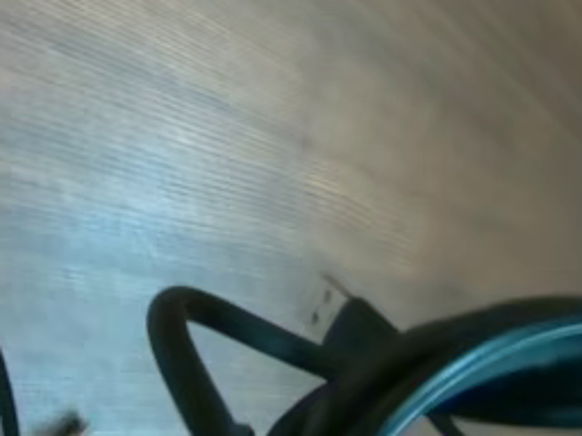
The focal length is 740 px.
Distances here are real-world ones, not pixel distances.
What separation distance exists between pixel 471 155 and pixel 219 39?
8.57 inches

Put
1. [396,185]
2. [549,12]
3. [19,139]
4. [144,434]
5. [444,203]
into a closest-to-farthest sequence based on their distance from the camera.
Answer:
[19,139], [144,434], [396,185], [444,203], [549,12]

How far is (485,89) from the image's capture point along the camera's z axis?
0.448 metres

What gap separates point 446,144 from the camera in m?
0.432

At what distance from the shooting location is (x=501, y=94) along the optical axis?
0.464 meters

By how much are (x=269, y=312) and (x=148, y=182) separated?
99 millimetres

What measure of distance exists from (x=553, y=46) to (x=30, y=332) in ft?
1.306

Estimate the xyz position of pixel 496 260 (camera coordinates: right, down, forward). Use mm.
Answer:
(144, 29, 514)

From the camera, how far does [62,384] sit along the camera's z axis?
27.6 centimetres

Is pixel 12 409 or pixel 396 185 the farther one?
pixel 396 185

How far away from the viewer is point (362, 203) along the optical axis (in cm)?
38.5

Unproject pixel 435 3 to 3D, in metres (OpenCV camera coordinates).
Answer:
(0.077, -0.115, 0.390)

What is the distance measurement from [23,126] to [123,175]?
0.143 feet

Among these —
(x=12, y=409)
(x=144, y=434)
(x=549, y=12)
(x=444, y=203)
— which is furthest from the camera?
(x=549, y=12)

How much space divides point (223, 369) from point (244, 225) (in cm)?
6.7

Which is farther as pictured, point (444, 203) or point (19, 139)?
point (444, 203)

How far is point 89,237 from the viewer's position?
0.269m

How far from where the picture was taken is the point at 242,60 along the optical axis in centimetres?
30.3

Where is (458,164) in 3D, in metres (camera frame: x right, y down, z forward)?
(0.101, -0.032, 0.446)

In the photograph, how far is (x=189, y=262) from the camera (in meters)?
0.307

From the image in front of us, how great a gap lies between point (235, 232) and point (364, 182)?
0.090 m

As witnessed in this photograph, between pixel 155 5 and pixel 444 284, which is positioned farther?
pixel 444 284

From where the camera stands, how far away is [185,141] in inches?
11.49
